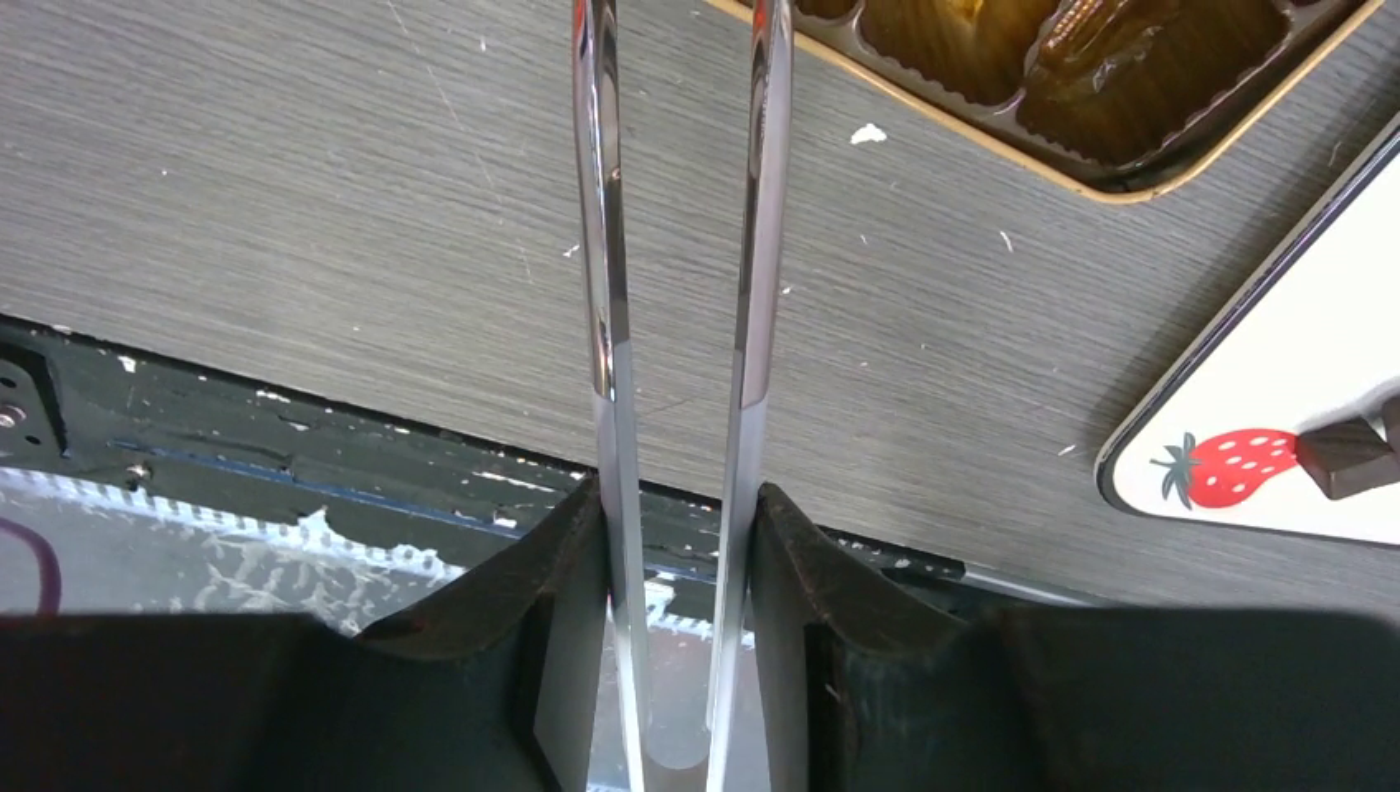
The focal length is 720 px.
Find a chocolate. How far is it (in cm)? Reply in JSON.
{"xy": [1349, 461], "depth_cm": 28.5}
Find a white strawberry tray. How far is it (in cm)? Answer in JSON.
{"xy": [1290, 367], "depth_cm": 27.5}
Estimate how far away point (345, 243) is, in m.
0.254
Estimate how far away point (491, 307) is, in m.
0.273
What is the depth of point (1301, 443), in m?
0.302
